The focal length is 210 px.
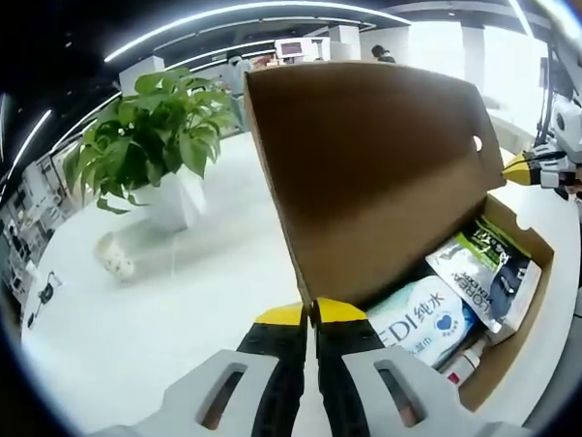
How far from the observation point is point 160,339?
0.689 ft

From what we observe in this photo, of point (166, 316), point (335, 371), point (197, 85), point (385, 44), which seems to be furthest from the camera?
point (385, 44)

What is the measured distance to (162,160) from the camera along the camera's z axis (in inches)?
11.05

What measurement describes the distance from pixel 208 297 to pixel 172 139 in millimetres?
250

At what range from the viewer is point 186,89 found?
288mm

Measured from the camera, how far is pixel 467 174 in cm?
19.4

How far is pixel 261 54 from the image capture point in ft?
15.133

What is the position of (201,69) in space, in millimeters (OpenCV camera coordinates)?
(-2659, -4202, 4302)

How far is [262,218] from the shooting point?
37.6cm

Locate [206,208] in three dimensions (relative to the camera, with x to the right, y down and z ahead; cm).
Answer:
(-19.0, -2.2, 43.4)

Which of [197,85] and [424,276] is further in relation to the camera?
[197,85]

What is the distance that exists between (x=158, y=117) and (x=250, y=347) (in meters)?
0.332

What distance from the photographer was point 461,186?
0.627 ft

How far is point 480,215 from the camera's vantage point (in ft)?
0.675

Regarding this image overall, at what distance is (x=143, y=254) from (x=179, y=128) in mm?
266

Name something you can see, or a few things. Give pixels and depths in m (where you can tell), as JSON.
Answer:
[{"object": "dark green-and-white pouch", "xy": [485, 263]}, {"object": "brown cardboard shoe box", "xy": [512, 347]}, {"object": "potted green plant", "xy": [147, 142], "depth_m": 0.247}, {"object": "white table", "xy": [161, 316], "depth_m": 0.240}]

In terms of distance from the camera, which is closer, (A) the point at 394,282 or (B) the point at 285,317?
(B) the point at 285,317

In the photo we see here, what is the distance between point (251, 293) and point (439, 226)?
0.246m
